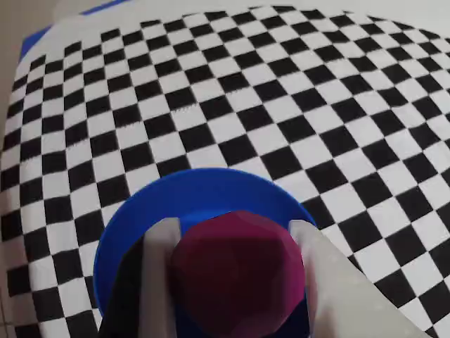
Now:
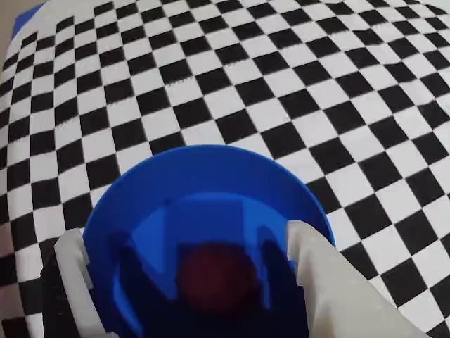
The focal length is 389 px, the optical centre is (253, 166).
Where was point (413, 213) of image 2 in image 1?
[402, 228]
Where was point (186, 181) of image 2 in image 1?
[192, 199]
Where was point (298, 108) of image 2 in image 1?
[295, 133]
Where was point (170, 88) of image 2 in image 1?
[176, 114]
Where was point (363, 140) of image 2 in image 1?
[356, 162]
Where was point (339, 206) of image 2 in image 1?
[333, 222]
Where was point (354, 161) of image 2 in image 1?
[347, 181]
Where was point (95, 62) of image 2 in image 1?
[104, 87]
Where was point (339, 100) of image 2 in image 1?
[334, 125]
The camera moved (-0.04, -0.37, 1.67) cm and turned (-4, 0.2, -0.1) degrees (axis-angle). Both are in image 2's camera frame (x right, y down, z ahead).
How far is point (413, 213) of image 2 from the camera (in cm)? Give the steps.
Match in image 1: (402, 228)
Lens distortion: too large to triangulate
Depth: about 18.8 cm
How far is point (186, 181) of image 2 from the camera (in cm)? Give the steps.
Match in image 1: (192, 199)
Lens distortion: small
With the camera's turn undone = (192, 199) rotated by (4, -0.2, 0.1) degrees = (191, 172)
Disparity in y = 172 - 181 = -9 px, too small to triangulate
Depth: about 18.6 cm
